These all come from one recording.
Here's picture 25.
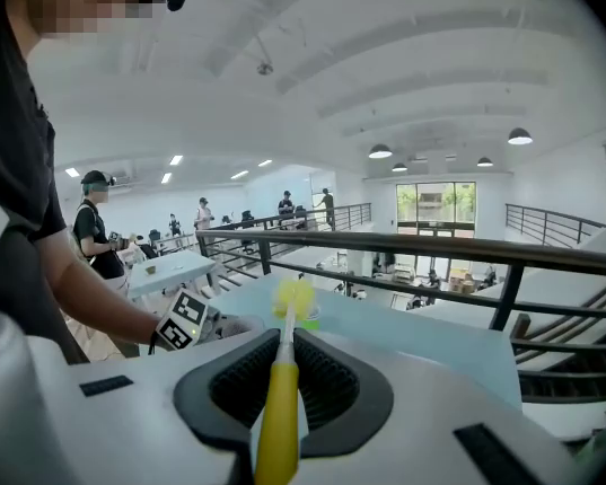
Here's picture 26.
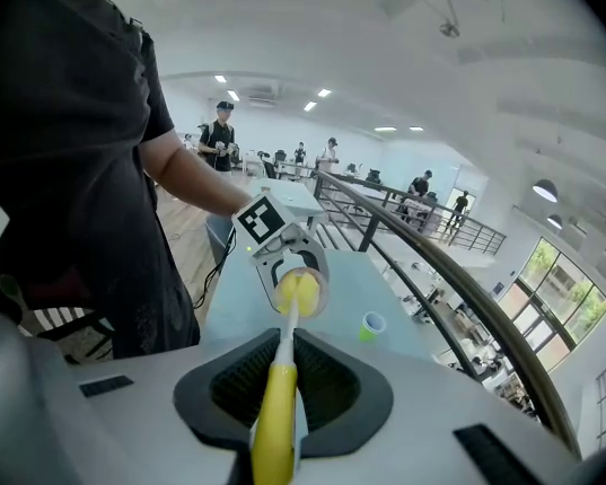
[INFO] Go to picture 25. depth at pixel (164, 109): 152 cm
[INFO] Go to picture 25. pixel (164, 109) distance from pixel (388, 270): 825 cm
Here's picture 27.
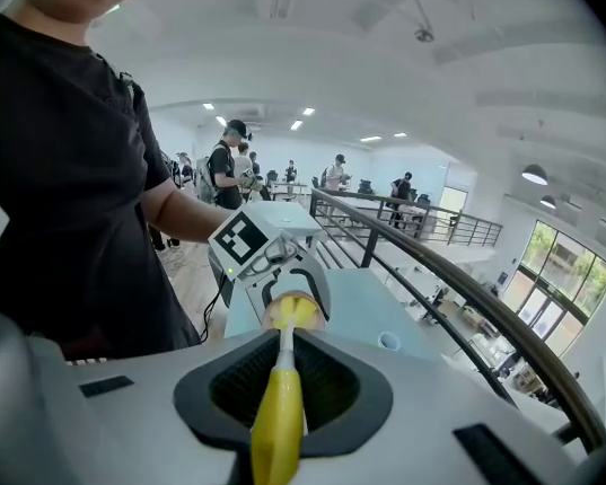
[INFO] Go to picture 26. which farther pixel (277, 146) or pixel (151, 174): pixel (277, 146)
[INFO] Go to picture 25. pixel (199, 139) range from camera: 202 cm
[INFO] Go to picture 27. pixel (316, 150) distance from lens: 598 cm
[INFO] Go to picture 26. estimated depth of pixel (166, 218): 233 cm
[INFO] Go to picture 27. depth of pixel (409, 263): 335 cm
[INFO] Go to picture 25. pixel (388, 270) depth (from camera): 688 cm
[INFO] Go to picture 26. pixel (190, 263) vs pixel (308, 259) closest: pixel (308, 259)
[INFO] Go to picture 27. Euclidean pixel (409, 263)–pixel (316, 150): 501 cm
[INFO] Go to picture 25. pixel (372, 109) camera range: 353 cm
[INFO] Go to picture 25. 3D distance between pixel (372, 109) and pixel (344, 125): 103 cm
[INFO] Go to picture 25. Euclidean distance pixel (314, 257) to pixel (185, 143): 339 cm
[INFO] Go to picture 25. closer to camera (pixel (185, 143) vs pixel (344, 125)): pixel (185, 143)
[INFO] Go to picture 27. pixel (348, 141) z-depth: 598 cm
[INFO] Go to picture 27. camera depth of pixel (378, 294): 81 cm
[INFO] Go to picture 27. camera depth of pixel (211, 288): 176 cm
